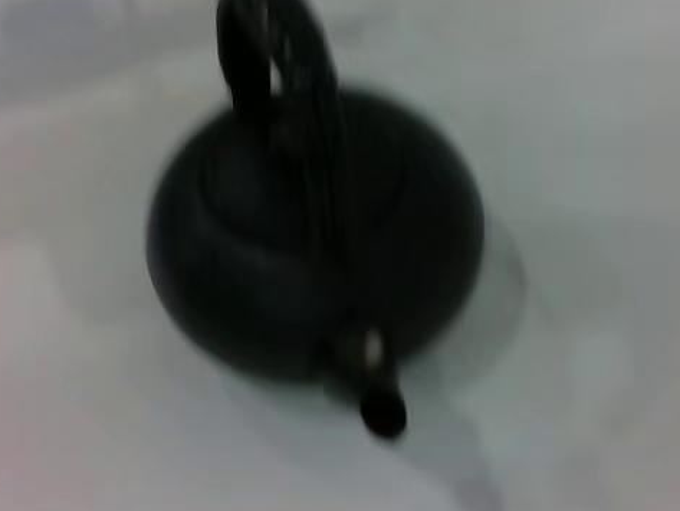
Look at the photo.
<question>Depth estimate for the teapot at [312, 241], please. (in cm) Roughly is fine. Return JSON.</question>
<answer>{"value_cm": 29}</answer>
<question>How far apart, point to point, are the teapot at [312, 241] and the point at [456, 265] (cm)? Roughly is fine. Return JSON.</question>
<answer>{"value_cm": 5}</answer>
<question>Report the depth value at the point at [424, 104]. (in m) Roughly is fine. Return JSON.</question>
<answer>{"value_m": 0.42}</answer>
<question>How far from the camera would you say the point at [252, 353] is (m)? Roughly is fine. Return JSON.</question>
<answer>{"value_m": 0.30}</answer>
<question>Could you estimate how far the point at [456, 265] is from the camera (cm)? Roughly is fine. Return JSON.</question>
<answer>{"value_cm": 31}</answer>
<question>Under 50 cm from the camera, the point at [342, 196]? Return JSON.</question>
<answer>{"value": true}</answer>
